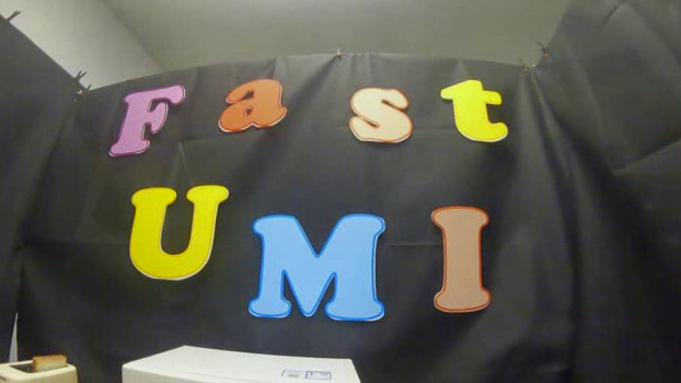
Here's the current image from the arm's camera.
nearer the camera, the surface at <266, 42> or the surface at <71, 209>:
the surface at <71, 209>
the surface at <396, 171> → the surface at <107, 382> length:
108.7 cm
lens-to-surface at <396, 171> distance:
97.7 cm
deeper object, the surface at <228, 285> vs the surface at <396, 165>:
the surface at <396, 165>
the surface at <107, 382> camera depth:
72.5 cm
the surface at <412, 222> depth value:
90.5 cm
